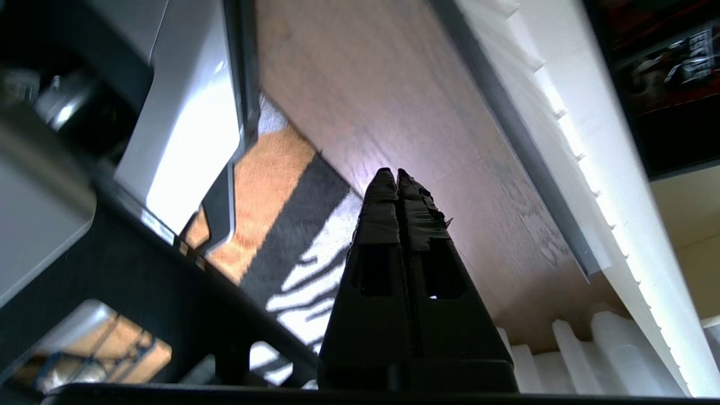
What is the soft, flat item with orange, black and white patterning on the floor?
A patterned rug.
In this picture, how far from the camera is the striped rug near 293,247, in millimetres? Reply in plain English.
706 millimetres or so.
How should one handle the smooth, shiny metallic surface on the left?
Gently, to avoid scratching it.
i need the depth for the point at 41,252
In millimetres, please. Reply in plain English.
Roughly 166 millimetres.
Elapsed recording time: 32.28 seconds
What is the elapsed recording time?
The elapsed recording time is 32.28 seconds.
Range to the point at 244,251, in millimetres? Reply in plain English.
The camera is 717 millimetres from the point at 244,251.
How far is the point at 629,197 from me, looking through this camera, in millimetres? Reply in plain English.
Its depth is about 152 millimetres.
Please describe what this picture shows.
A black two-fingered gripper points down toward a wooden floor and a patterned rug, with shiny metallic and dark structures on the left and a white ridged edge on the right.
